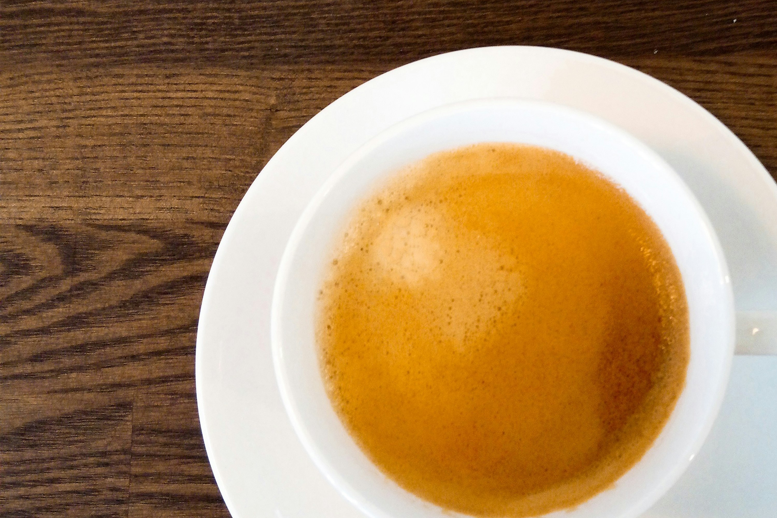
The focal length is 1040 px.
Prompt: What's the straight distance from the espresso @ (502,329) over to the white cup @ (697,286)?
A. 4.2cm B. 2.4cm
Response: A

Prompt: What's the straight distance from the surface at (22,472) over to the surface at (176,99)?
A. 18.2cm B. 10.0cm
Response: B

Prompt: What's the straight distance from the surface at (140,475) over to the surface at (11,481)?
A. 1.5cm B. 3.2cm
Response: B

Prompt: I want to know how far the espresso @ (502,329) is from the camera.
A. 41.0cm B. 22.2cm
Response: B

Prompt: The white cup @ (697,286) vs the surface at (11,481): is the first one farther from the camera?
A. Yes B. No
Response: B

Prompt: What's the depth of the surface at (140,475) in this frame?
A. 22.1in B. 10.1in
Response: B

